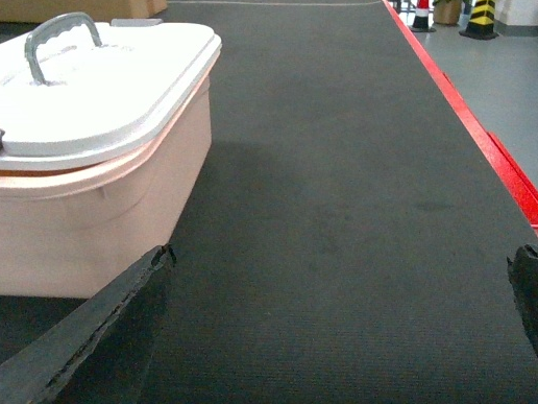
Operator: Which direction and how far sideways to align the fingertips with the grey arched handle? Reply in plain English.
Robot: 236mm to the left.
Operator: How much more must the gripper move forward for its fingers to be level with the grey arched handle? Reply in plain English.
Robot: About 317mm.
